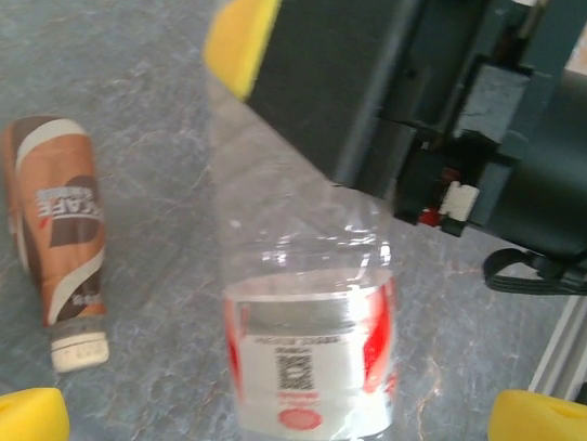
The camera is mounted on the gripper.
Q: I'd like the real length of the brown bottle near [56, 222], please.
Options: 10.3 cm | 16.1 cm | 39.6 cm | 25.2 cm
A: 16.1 cm
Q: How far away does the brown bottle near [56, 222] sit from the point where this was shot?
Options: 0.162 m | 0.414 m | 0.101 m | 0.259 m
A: 0.259 m
